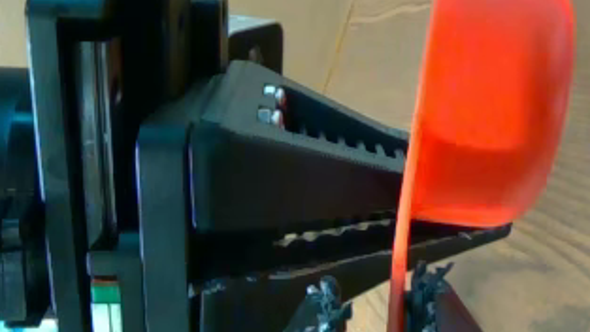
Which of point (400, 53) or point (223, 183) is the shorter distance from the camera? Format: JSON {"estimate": "point (223, 183)"}
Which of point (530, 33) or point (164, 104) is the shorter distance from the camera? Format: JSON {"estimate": "point (530, 33)"}
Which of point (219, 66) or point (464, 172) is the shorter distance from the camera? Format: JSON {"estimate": "point (464, 172)"}
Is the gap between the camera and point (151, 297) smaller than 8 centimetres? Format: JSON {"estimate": false}
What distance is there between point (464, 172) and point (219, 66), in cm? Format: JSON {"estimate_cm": 7.2}
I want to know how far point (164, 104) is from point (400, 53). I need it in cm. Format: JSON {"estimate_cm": 53.3}
